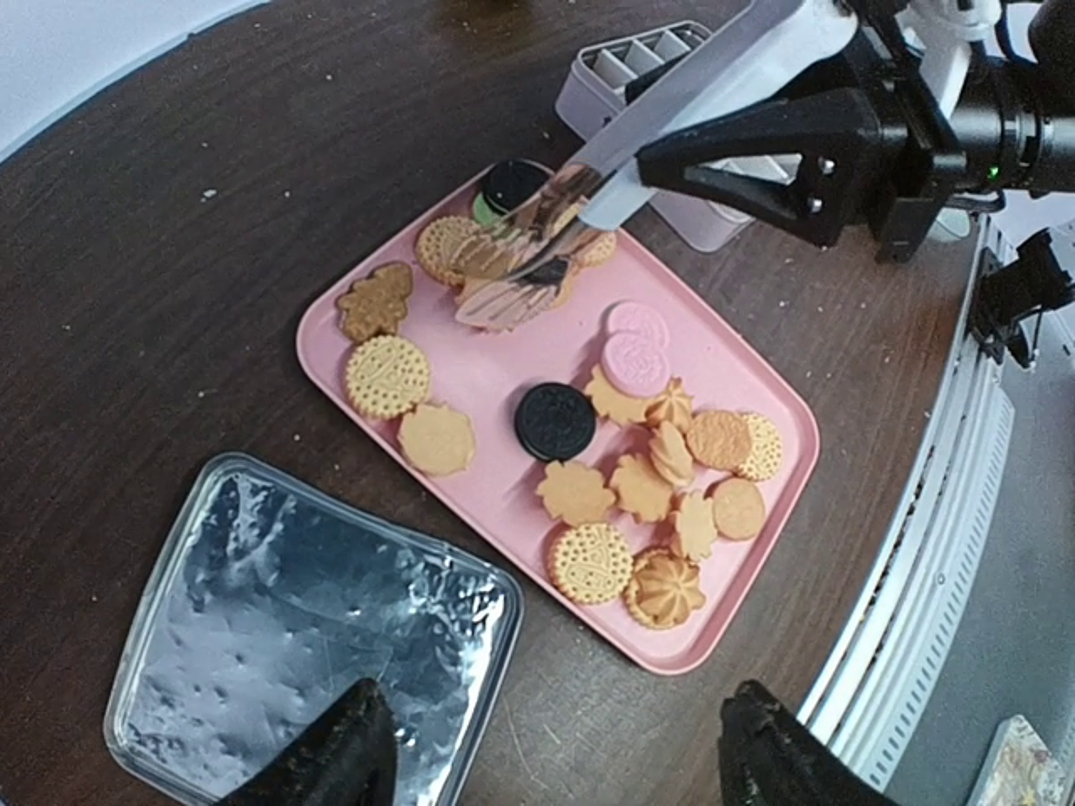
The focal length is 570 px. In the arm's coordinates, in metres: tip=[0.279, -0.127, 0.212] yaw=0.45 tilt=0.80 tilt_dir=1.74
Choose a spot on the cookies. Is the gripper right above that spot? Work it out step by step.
Cookies: pixel (588, 563)
Going straight down, the gripper lands at: (451, 642)
Gap right in the image ≈ 0.071 m
Gap up in the image ≈ 0.044 m
Image right, in the arm's axes = (cos(yaw), sin(yaw)) = (cos(0.45), sin(0.45)) = (0.900, 0.435)
Image up, in the arm's axes = (-sin(yaw), cos(yaw)) = (-0.435, 0.900)
Move = gap right × image right + gap up × image up = 0.071 × (0.900, 0.435) + 0.044 × (-0.435, 0.900) = (0.045, 0.070) m
Goal = tip + move = (0.279, -0.127) + (0.045, 0.070) = (0.324, -0.057) m
Distance to move = √(0.045² + 0.070²) = 0.083 m
Lined up (within 0.02 m)? 0.083 ≥ 0.02, so no
